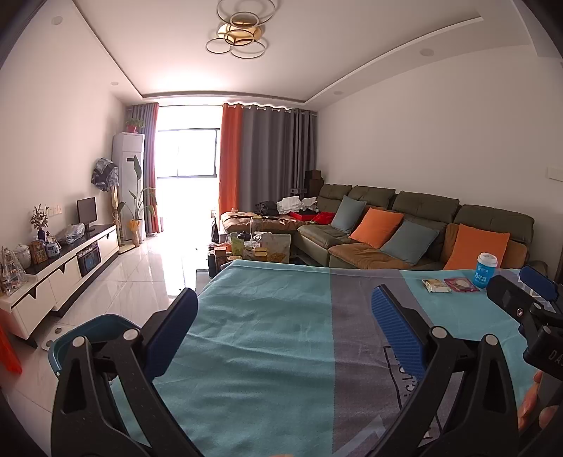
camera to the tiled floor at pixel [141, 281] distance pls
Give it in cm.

Approximately 159.8 cm.

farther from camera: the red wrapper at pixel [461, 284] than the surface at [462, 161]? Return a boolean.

false

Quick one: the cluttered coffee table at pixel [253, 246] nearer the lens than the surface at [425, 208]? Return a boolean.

true

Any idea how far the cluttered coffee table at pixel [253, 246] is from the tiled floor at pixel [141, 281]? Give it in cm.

128.7 cm or so.

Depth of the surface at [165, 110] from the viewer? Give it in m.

About 2.806 m from the camera.

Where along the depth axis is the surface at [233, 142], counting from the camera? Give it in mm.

About 3158 mm from the camera.

